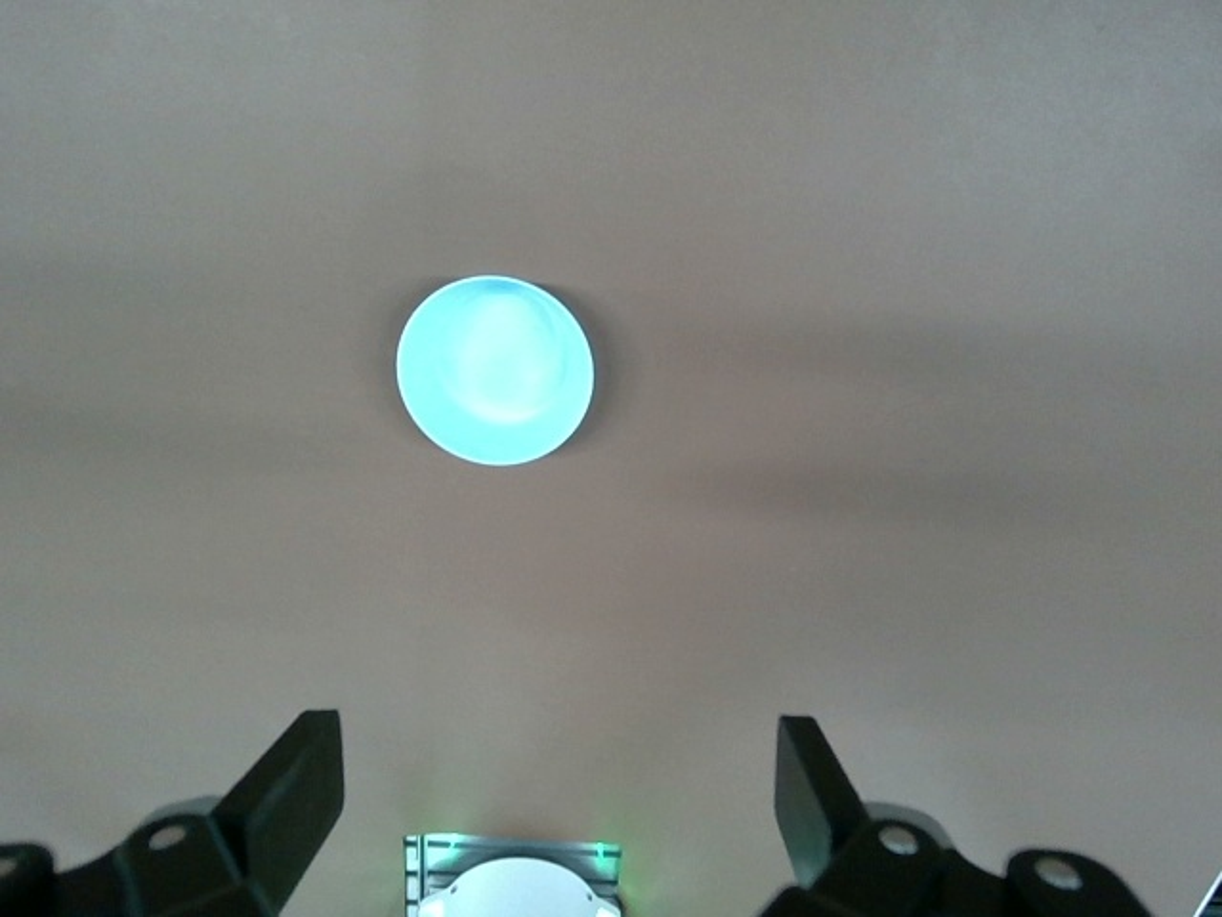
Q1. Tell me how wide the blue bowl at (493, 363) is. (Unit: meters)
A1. 0.121 m

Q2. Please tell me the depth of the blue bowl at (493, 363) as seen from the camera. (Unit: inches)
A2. 19.2 in

